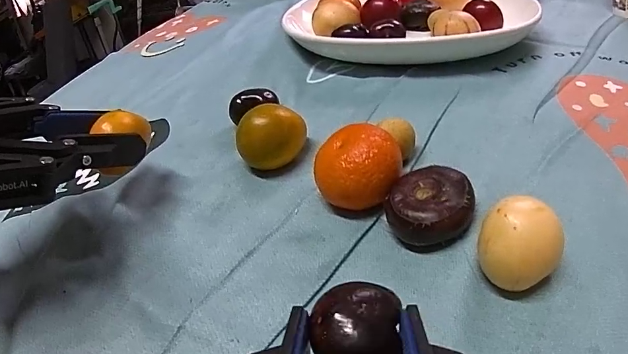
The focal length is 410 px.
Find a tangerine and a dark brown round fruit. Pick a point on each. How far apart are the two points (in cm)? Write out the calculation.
Tangerine: pixel (356, 164), depth: about 18.7 cm
Dark brown round fruit: pixel (353, 328), depth: about 10.9 cm
Offset across the image: about 5.5 cm
Depth offset = 18.7 - 10.9 = 7.8 cm
Straight-line distance = sqrt(offset across the image^2 + depth offset^2) = sqrt(5.5^2 + 7.8^2) = 9.5 cm
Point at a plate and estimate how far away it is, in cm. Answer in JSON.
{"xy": [522, 8], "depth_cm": 34.8}
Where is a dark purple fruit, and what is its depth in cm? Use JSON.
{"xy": [239, 101], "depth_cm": 26.5}
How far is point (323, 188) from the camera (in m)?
0.197
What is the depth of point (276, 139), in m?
0.222
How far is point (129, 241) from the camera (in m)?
0.205
